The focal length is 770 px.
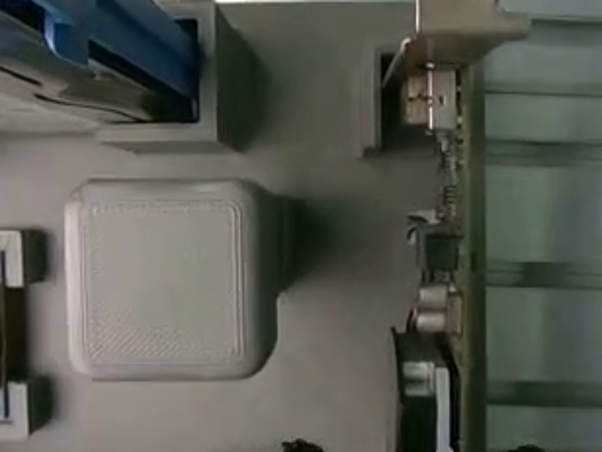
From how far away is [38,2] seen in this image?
0.110m

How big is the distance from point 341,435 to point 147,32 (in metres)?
0.146

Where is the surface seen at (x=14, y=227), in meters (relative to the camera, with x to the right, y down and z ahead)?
(-0.092, 0.001, 0.256)

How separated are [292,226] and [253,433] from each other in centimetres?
7.0

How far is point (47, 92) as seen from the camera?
159 mm

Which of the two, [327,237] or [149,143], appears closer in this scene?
[149,143]

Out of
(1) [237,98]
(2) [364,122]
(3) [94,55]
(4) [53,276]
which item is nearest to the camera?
(3) [94,55]

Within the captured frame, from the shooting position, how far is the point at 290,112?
24.9cm

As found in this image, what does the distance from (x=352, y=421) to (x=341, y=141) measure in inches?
3.60

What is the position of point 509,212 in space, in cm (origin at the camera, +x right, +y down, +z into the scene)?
(6.9, -0.5, 25.0)

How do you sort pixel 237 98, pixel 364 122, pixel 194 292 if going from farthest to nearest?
pixel 237 98 > pixel 364 122 > pixel 194 292

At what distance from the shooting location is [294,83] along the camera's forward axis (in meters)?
0.249

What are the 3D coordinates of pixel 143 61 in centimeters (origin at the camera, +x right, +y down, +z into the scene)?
(-3.4, -3.5, 17.0)

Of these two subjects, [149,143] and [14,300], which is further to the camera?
[14,300]

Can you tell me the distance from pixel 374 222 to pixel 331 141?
0.096 feet

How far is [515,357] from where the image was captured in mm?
252

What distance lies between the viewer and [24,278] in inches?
9.63

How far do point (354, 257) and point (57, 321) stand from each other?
9.9 cm

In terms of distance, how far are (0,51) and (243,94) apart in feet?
0.402

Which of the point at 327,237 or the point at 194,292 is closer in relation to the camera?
the point at 194,292

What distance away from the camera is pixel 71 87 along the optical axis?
0.155 meters

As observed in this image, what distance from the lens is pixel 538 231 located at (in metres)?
0.250

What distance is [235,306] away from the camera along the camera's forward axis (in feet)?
0.357
